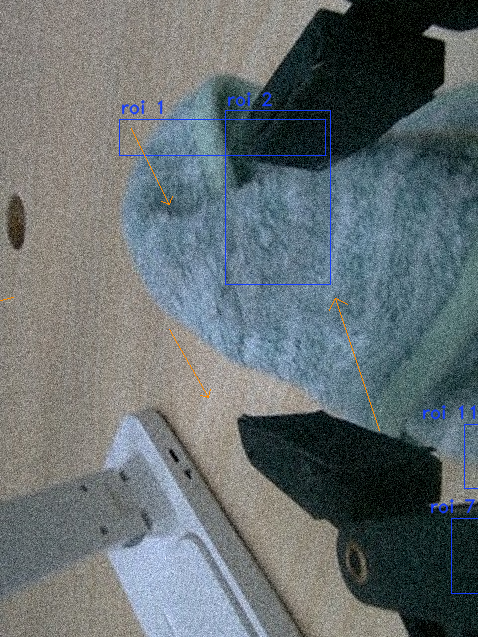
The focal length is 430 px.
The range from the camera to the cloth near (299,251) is 0.104 metres.
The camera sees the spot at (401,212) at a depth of 0.089 metres.
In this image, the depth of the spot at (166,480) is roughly 0.226 metres.
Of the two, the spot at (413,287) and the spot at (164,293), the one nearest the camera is the spot at (413,287).
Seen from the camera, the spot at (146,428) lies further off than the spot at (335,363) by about 0.133 metres.
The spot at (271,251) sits 0.107 metres from the camera.
